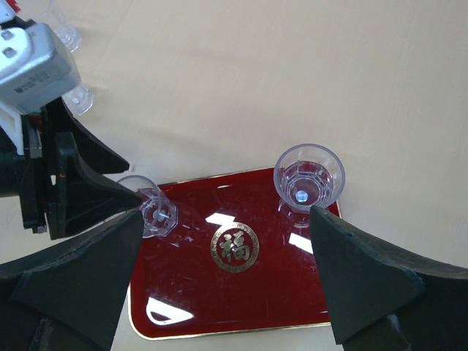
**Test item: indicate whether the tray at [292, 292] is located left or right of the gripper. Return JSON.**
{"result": "right"}

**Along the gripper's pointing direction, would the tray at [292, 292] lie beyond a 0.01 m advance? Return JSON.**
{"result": true}

